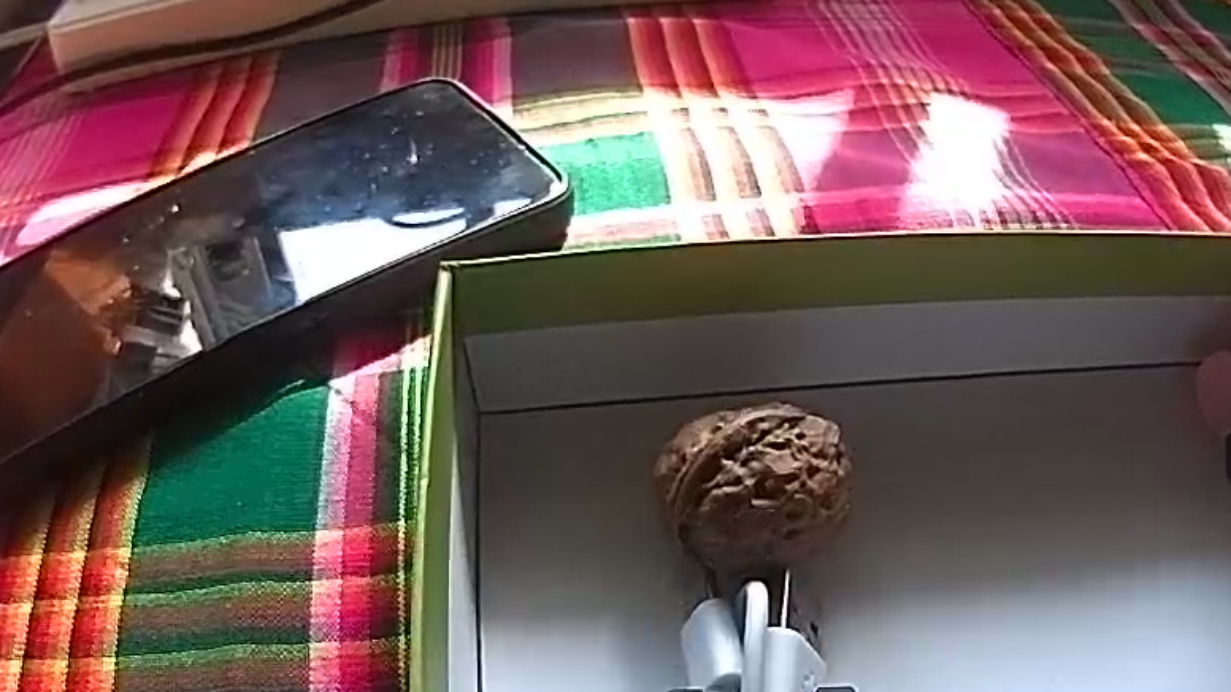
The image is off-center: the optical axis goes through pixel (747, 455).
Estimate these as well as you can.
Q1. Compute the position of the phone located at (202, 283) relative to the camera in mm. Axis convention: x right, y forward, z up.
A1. -115, 178, 39

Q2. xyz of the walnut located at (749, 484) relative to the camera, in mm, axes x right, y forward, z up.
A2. 0, 137, -2

